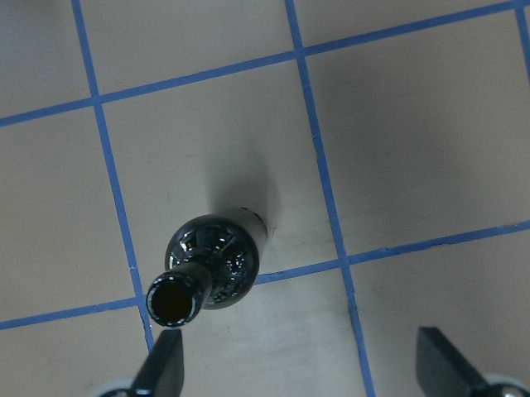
fingertips → the bottle: 12 centimeters
